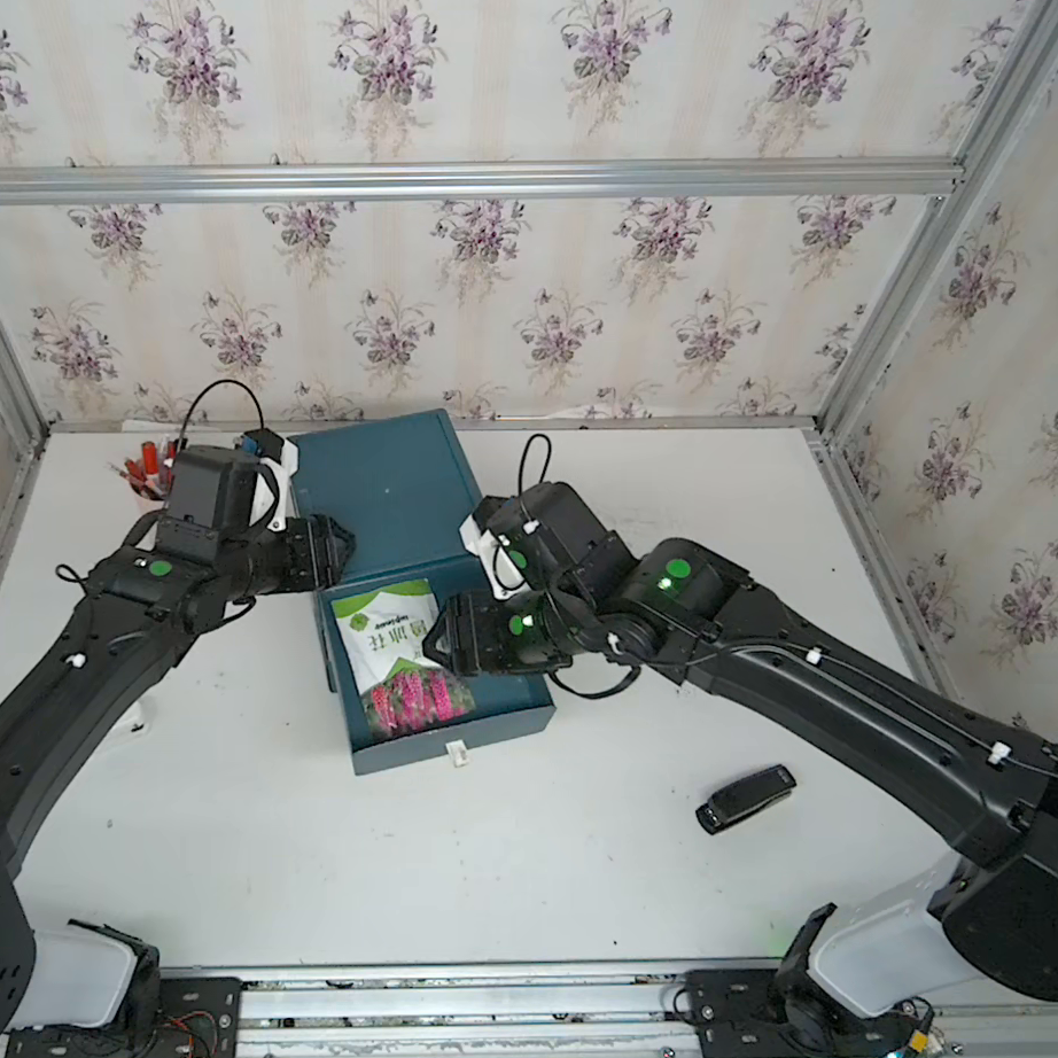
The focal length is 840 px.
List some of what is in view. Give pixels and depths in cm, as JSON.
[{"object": "black stapler", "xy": [761, 790], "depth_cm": 83.7}, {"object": "aluminium mounting rail", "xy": [767, 1021], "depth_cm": 74.0}]
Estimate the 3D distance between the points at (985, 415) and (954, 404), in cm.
4.5
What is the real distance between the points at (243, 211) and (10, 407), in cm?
45.9
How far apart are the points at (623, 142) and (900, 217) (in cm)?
36.5
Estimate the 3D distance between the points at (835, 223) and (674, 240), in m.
0.195
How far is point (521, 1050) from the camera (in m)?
0.737
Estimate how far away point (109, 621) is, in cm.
54.2
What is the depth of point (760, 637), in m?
0.495
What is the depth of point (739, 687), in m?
0.501
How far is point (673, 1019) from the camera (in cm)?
75.0
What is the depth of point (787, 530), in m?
1.114
